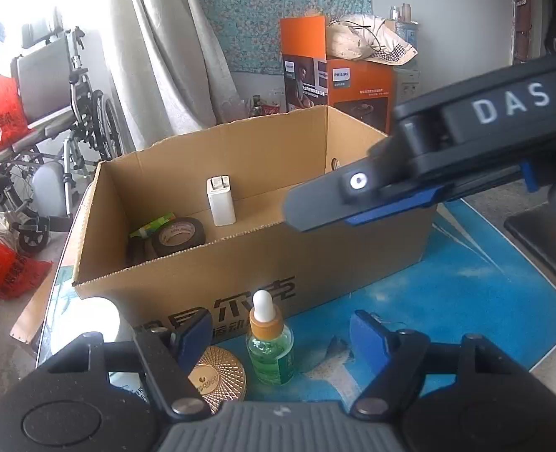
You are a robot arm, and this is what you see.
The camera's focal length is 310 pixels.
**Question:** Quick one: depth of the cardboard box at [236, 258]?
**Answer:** From the viewpoint of this photo, the cardboard box at [236, 258] is 7.8 inches away.

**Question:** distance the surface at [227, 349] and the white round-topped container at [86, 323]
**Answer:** The vector from the surface at [227, 349] to the white round-topped container at [86, 323] has a length of 4.9 inches.

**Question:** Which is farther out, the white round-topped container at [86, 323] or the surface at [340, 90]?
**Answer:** Of the white round-topped container at [86, 323] and the surface at [340, 90], the more remote from the camera is the surface at [340, 90].

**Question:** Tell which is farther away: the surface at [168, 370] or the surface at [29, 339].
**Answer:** Comparing the surface at [29, 339] and the surface at [168, 370], the more distant object is the surface at [29, 339].

